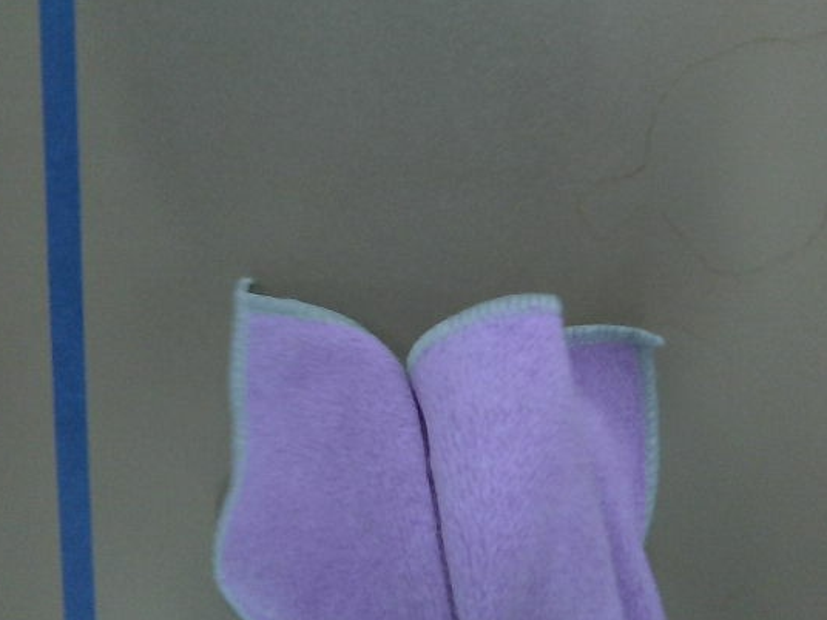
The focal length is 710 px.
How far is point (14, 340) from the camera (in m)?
0.216
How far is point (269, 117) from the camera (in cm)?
21.0
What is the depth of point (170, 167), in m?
0.211
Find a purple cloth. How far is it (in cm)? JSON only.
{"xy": [451, 506], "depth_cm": 17.9}
